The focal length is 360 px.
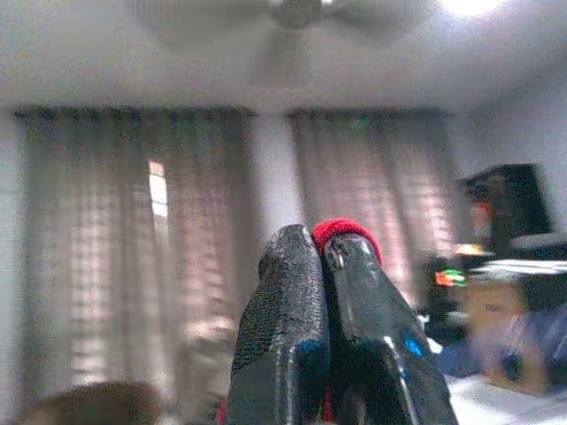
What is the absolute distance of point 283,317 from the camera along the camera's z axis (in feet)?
0.201

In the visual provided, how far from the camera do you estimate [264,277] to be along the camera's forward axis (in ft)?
0.235

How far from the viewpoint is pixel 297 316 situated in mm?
61

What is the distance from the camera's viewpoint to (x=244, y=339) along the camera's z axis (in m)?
0.062

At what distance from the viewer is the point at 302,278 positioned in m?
0.069

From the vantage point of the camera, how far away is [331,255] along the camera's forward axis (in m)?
0.080

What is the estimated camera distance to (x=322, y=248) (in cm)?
8.4

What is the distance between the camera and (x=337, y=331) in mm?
64
